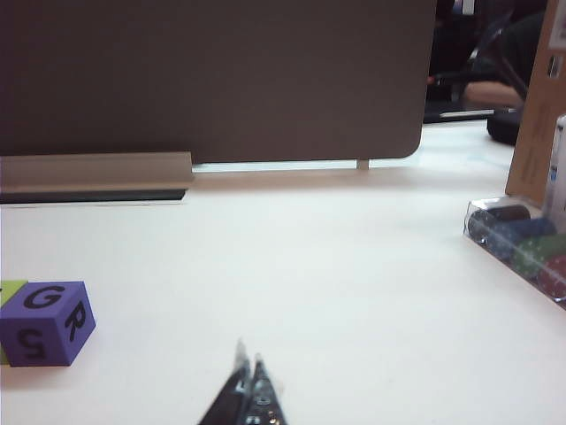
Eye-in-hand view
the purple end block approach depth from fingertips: 15.6 centimeters
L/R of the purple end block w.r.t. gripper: left
